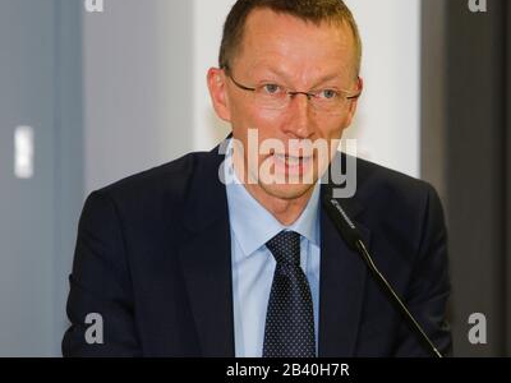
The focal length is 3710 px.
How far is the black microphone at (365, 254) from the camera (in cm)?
373.1
